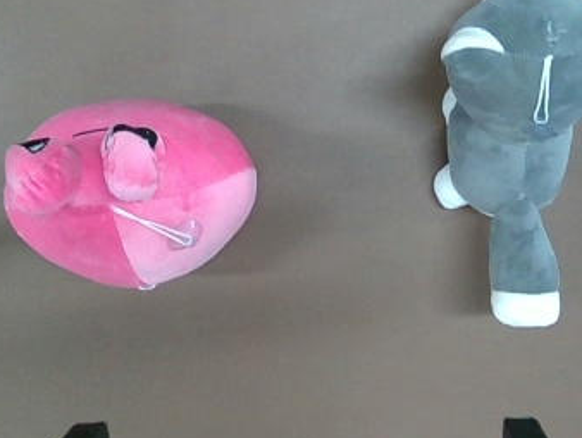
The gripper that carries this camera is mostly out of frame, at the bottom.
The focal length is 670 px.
the grey husky plush lateral side relative to the gripper: Right
end effector advance needed to reach the grey husky plush: 0.287 metres
in-plane offset from the gripper axis to the pink toy at <128, 193>: 0.125 metres left, then 0.028 metres up
remaining gripper advance to the pink toy at <128, 193>: 0.255 metres
